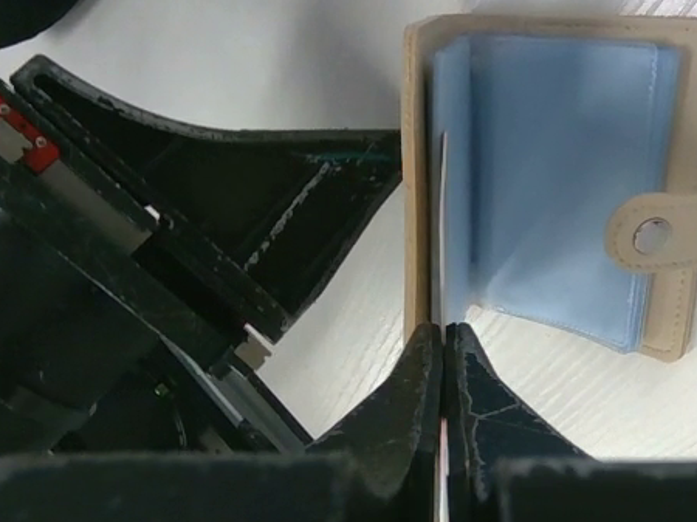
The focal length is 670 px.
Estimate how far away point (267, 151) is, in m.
0.20
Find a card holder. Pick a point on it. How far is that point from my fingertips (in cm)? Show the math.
Where the fingertips would meet: at (443, 335), depth ≈ 15.0 cm
Card holder: at (570, 219), depth ≈ 18.4 cm
Forward = object depth - fingertip depth = 18.4 - 15.0 = 3.4 cm
Right of the fingertips ≈ 3.5 cm
Down from the fingertips ≈ -2.8 cm
Total distance = sqrt(forward^2 + right^2 + down^2) = sqrt(3.4^2 + 3.5^2 + (-2.8)^2) = 5.6 cm
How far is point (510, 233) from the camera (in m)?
0.19
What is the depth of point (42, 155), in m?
0.16
